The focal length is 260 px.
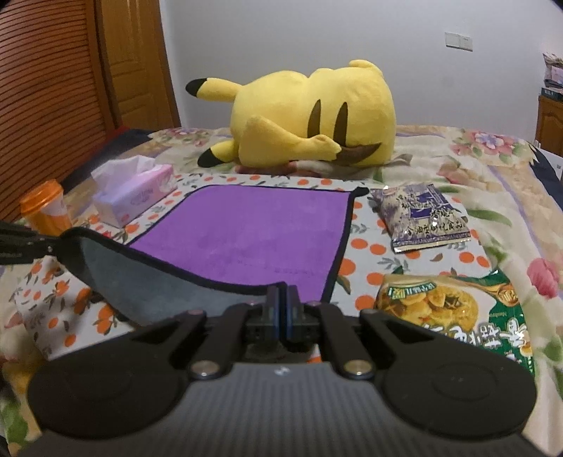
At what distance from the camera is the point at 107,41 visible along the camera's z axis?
3.351 feet

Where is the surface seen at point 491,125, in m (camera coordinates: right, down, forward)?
(1.263, -0.643, 1.104)

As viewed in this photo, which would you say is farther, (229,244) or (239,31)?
(239,31)

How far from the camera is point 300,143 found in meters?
0.48

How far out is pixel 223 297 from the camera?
0.17 m

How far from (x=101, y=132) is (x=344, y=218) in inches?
38.67

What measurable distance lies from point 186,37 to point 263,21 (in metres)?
0.63

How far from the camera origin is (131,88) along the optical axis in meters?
1.34

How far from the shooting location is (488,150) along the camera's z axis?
56.5 cm

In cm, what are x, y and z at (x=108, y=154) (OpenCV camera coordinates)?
(-62.5, -27.5, 74.7)

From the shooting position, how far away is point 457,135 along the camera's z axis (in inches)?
25.31

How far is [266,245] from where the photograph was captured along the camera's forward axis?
31.7cm

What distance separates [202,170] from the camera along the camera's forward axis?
25.55 inches

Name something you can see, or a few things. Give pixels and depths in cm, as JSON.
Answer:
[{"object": "green snack bag", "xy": [457, 316], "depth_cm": 15.9}, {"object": "purple snack bag", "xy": [422, 218], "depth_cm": 29.3}]

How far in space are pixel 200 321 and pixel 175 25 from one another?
2203 millimetres

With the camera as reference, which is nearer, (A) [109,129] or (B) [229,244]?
(B) [229,244]

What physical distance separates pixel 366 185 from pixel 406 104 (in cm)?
122.8

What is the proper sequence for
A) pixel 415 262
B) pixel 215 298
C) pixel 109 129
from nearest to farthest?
pixel 215 298
pixel 415 262
pixel 109 129
